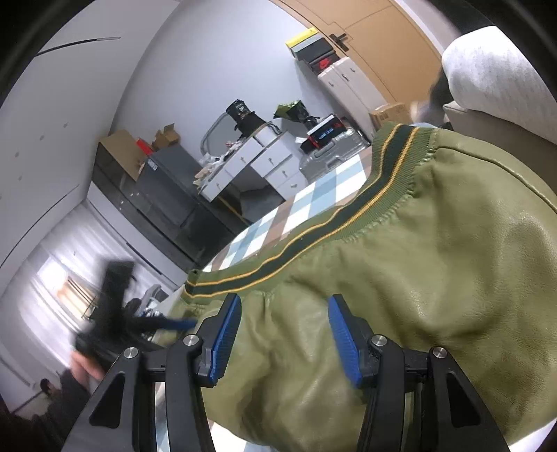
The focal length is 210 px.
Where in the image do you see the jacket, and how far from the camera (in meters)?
(453, 261), 0.083 meters

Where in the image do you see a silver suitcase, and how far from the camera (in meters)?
(331, 156), 1.249 meters

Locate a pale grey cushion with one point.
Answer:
(494, 70)

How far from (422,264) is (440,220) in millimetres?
29

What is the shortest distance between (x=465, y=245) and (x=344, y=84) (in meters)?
1.435

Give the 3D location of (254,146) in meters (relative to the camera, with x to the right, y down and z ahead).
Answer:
(-0.212, -0.707, 1.526)

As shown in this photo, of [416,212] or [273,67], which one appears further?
[273,67]

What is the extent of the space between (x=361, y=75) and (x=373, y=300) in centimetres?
146.3

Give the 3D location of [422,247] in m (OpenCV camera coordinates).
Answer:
(0.080, 0.004, 0.105)

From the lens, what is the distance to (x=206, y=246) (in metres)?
2.120

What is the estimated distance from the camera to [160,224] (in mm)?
2064

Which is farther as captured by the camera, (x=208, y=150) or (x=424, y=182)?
(x=208, y=150)

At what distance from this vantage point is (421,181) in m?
0.120

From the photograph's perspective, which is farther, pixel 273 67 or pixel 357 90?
pixel 273 67

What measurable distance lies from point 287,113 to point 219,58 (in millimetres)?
831

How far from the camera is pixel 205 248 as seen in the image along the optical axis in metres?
2.155

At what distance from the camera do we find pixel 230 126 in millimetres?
1639

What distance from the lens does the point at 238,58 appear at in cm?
131.1

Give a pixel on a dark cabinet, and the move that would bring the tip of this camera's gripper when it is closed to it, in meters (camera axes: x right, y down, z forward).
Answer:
[157,195], offset (-1.210, -0.463, 1.670)

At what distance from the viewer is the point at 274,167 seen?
162.0 centimetres

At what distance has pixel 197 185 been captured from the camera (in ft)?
5.851
